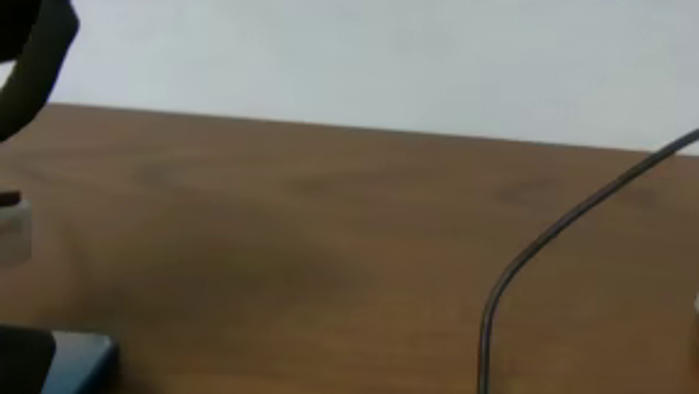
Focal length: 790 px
Depth of pixel (300, 300) from the viewer?

0.421 meters

depth of pixel (644, 173)

0.544 meters

Camera distance of pixel (678, 222)?

0.480 meters

Work out whether pixel (439, 3) or pixel (425, 322) is the more distant one.

pixel (439, 3)

If I'm looking through this camera, how far away is pixel (488, 108)?

0.590 meters

